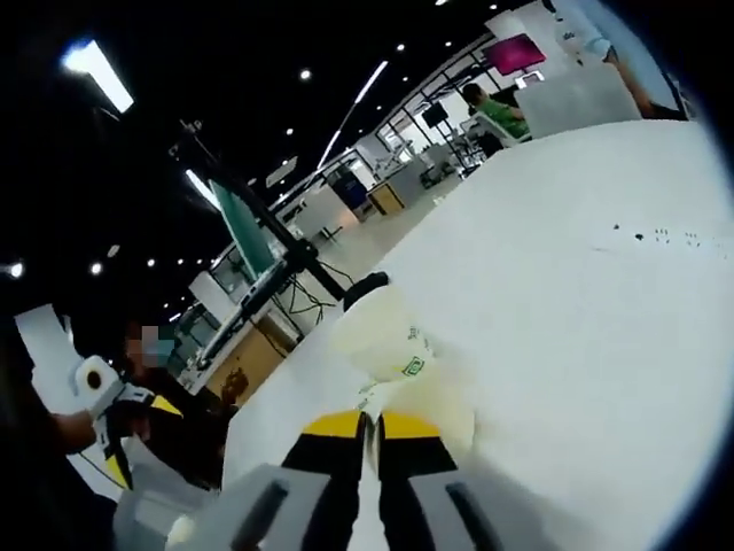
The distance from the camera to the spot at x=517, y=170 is 450 mm.
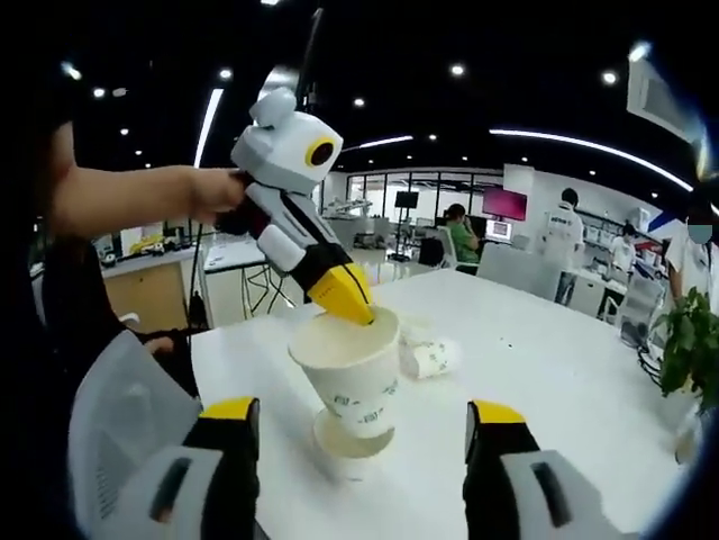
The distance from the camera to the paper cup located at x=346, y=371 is 120 mm.
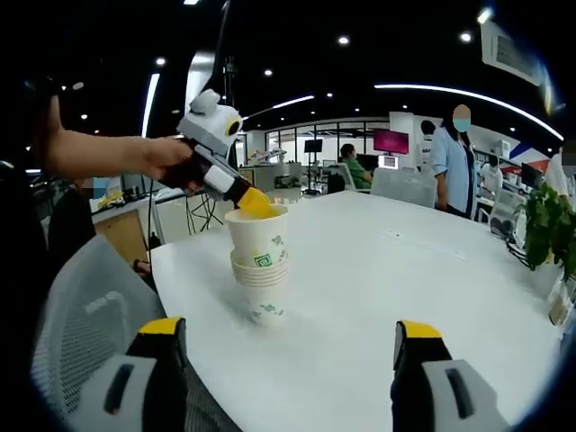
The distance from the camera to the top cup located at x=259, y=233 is 184 mm.
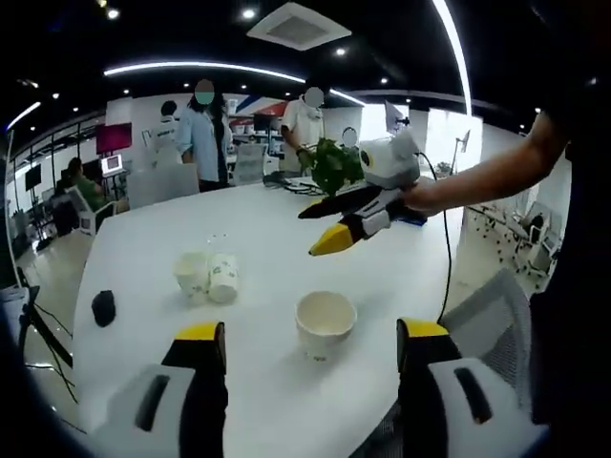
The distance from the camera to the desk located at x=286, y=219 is 746 mm.
